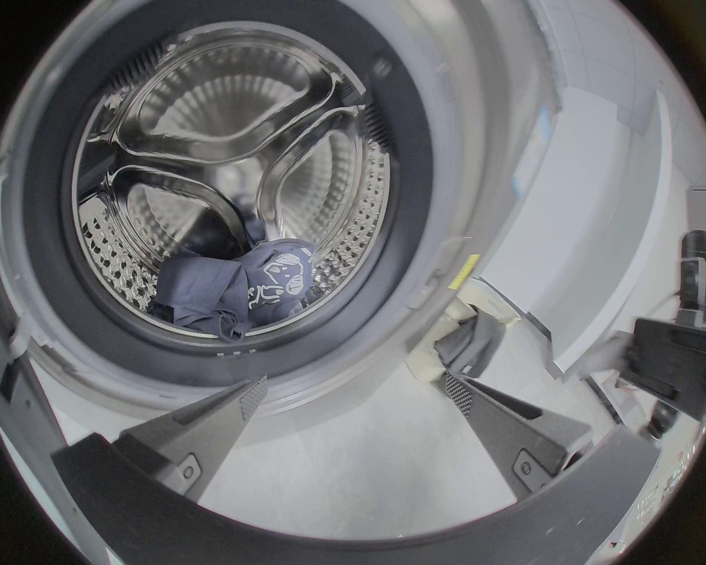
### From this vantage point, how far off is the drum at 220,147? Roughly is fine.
About 0.23 metres

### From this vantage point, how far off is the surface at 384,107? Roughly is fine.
About 0.10 metres

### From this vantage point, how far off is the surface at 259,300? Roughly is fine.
About 0.32 metres

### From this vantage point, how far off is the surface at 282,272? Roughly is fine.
About 0.32 metres

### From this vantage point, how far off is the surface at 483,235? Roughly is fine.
About 0.20 metres

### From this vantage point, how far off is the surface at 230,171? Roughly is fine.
About 0.26 metres

